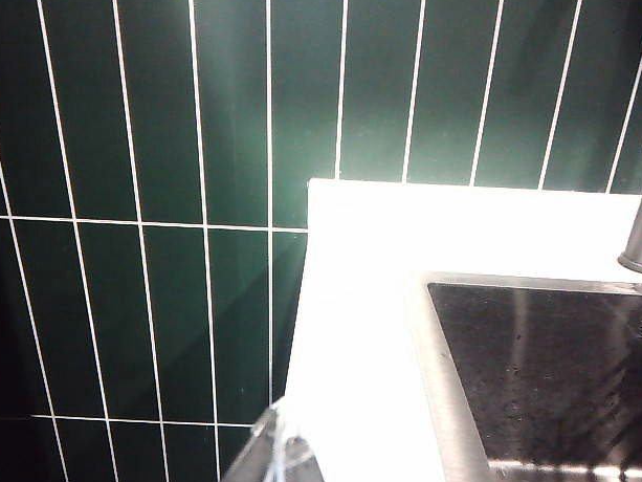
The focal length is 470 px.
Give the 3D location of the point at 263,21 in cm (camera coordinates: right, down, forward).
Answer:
(-5.9, -22.4, 48.7)

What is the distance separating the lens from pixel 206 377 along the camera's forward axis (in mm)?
652

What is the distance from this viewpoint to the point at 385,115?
51.7cm

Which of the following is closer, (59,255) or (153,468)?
(59,255)

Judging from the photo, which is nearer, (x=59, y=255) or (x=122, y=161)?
(x=122, y=161)

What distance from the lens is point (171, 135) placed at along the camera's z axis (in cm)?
53.4

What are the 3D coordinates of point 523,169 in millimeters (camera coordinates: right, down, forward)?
(227, -81, 531)

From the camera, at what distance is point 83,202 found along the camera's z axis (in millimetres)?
567

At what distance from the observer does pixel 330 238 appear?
0.524 m

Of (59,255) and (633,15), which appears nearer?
(633,15)

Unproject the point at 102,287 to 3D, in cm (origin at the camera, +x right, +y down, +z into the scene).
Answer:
(-27.7, 5.9, 60.9)

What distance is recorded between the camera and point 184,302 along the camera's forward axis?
0.611 meters

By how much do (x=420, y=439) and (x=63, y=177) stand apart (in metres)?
0.494

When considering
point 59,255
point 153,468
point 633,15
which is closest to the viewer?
point 633,15

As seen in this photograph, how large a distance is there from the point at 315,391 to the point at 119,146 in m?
0.387

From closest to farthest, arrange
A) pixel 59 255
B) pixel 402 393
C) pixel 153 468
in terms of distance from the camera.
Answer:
pixel 402 393 → pixel 59 255 → pixel 153 468

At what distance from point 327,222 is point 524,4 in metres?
0.300

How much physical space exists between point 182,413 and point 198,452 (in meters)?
0.070

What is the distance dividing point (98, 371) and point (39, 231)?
207 mm

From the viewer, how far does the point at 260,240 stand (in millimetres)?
575

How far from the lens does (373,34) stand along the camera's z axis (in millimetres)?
486

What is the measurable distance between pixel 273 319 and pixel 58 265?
27.5 centimetres

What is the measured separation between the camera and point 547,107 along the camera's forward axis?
50.5cm
